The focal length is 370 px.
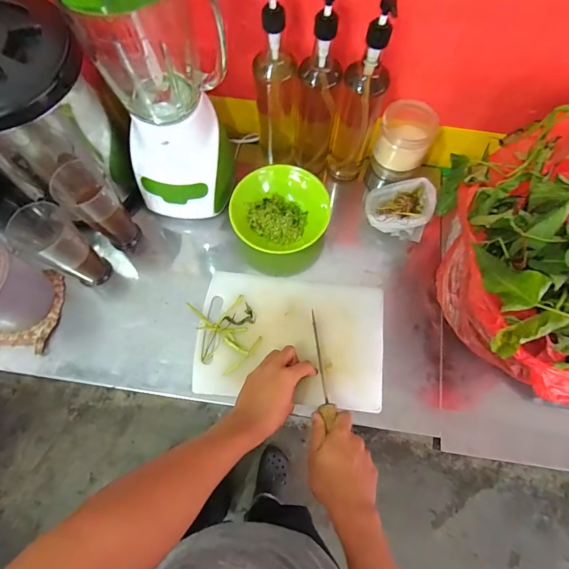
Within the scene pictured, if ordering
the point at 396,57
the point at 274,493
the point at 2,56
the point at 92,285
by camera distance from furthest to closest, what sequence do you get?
the point at 274,493, the point at 92,285, the point at 396,57, the point at 2,56

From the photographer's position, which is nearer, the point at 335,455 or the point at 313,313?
the point at 335,455

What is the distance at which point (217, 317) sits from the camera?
62.2 cm

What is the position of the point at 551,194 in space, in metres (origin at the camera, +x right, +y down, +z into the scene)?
(0.302, -0.101, 0.413)

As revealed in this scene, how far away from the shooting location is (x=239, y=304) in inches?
24.62

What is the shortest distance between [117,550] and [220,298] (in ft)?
1.286

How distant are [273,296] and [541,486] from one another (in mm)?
1204

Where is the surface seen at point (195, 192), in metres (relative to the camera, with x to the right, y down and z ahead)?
(-0.150, -0.155, 0.616)

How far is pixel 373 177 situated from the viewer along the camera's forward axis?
0.703 m

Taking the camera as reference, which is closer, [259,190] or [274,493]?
[259,190]

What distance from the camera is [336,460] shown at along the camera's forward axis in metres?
0.470

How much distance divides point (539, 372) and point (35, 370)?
2.324ft

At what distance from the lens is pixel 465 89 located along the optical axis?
57.5 centimetres

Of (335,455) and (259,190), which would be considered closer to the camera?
(335,455)

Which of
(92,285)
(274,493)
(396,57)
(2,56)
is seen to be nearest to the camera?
(2,56)

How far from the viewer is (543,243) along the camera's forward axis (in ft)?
1.280

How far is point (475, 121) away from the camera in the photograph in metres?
0.608

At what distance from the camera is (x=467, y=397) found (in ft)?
1.948

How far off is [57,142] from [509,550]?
1.600 m

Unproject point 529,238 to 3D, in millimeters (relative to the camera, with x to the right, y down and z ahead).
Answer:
(261, -49, 391)

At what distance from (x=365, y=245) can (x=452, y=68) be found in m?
0.306

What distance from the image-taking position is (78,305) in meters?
0.636

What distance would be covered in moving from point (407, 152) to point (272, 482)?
1.076 meters
